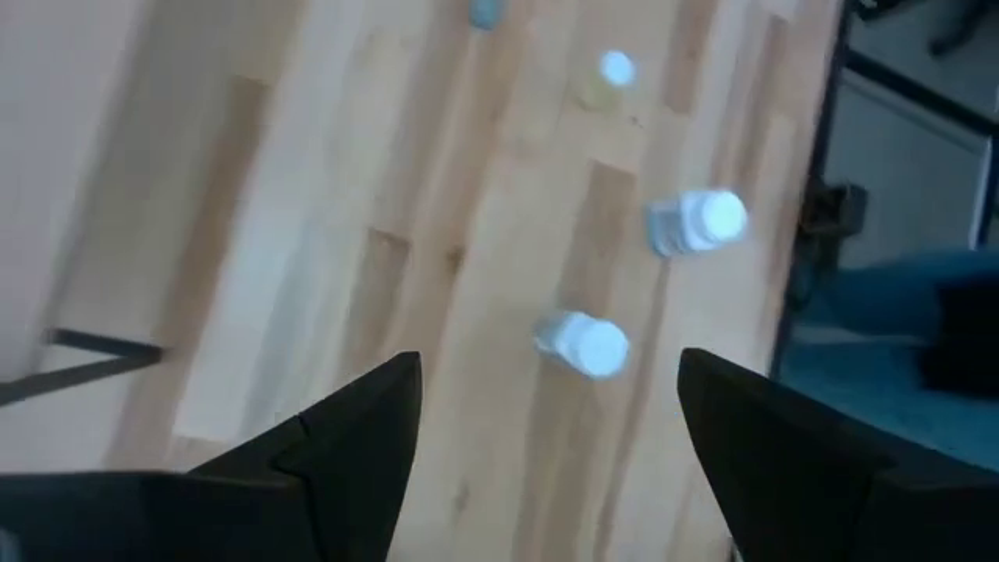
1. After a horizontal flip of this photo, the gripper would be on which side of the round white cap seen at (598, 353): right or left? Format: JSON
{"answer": "right"}
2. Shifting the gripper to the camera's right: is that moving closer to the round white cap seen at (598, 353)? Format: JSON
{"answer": "yes"}
